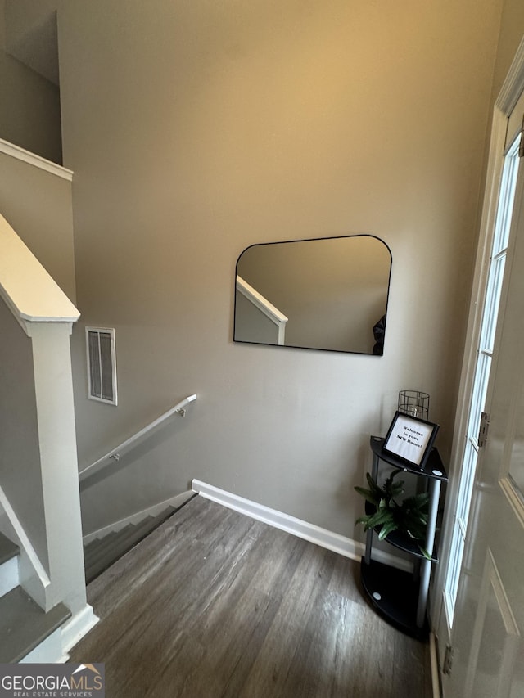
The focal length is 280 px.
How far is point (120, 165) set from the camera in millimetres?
2332

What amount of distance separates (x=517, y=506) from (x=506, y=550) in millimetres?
118

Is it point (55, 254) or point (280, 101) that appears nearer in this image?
point (280, 101)

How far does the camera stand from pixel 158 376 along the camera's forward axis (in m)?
2.37

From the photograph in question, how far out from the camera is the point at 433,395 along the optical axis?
4.71 feet

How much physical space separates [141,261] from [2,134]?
2528 millimetres

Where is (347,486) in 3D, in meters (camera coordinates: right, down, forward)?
(0.52, 0.83, 1.69)

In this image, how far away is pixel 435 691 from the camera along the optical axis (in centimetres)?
108

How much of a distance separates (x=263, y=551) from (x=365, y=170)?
2252 mm

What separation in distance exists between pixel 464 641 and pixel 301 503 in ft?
3.42

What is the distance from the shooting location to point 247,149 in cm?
177

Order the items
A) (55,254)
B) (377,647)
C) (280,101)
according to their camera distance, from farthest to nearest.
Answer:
1. (55,254)
2. (280,101)
3. (377,647)

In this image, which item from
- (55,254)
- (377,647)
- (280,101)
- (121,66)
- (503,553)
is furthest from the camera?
(55,254)

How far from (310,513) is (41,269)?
1.97m

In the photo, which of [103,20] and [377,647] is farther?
[103,20]

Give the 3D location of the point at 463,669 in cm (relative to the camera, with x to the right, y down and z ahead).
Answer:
(60, 96, 84)

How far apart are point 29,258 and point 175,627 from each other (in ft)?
5.78

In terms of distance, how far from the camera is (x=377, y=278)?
1501 mm

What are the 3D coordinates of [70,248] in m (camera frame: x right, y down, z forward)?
(-1.88, -0.99, 2.75)

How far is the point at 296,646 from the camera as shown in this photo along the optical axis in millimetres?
1221

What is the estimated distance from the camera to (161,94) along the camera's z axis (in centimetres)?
204

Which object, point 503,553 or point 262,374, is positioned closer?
point 503,553

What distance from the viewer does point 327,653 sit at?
120 centimetres
